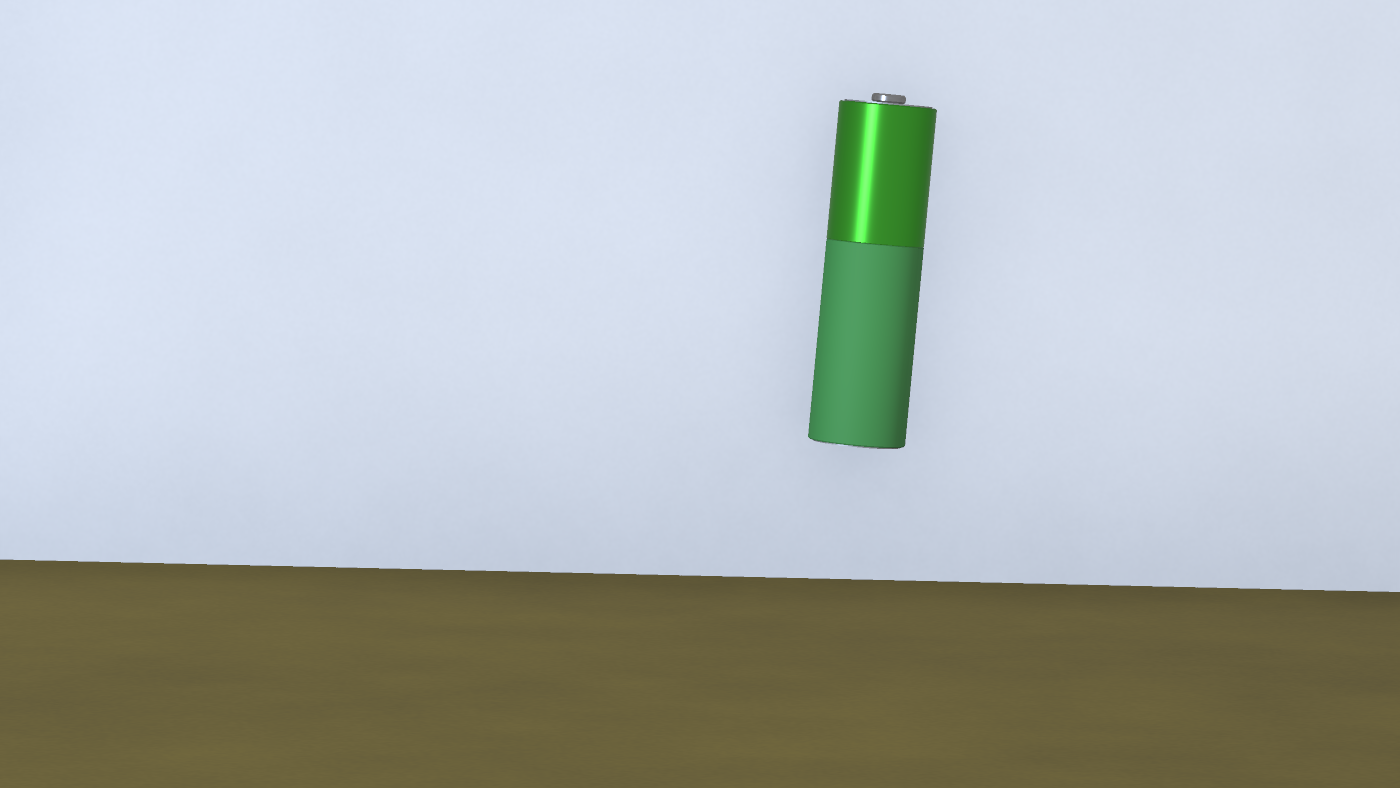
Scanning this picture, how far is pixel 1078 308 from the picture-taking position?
60.6 cm

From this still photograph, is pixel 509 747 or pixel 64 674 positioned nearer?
pixel 509 747

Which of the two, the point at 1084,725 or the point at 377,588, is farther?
the point at 377,588

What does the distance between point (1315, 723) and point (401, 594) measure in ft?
0.505

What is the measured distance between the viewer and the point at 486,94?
604mm

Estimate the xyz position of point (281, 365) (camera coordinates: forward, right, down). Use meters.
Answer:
(0.606, -0.062, -0.004)

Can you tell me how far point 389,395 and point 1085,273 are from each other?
0.105 meters

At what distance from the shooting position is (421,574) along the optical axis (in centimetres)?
60.2

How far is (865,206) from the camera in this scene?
1.939 ft

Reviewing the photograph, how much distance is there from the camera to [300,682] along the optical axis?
19.15 inches

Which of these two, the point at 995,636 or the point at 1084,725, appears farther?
the point at 995,636

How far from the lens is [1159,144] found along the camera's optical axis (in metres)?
0.604

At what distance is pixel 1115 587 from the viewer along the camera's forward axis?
1.988 ft

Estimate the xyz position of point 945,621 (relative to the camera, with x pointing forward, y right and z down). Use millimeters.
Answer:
(560, 34, 31)

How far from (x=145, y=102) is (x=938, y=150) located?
11.7 centimetres

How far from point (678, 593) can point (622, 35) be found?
84mm

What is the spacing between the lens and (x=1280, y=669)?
1.702 feet
